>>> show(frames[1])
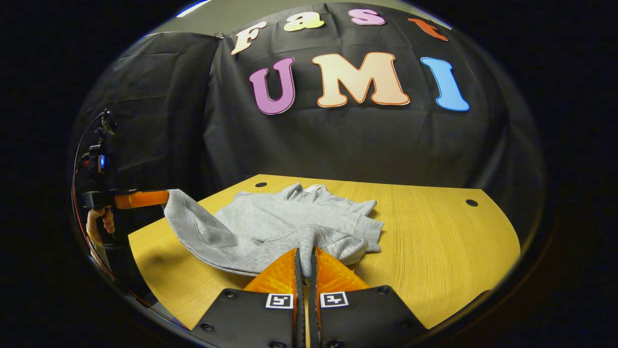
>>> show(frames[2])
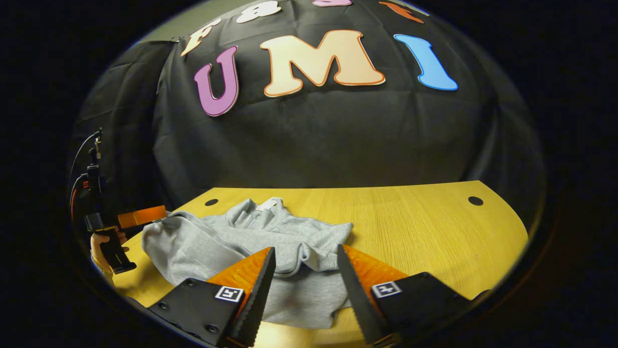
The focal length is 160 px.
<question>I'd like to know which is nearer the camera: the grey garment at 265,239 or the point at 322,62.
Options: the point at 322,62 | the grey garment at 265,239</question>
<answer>the grey garment at 265,239</answer>
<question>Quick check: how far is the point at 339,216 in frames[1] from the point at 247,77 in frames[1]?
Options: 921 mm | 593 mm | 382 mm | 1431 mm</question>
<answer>921 mm</answer>
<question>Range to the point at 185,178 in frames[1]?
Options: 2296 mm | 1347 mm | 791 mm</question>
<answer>791 mm</answer>
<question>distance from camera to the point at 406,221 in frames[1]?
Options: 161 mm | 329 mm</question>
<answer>329 mm</answer>
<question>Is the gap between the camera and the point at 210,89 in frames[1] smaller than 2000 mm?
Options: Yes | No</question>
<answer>Yes</answer>
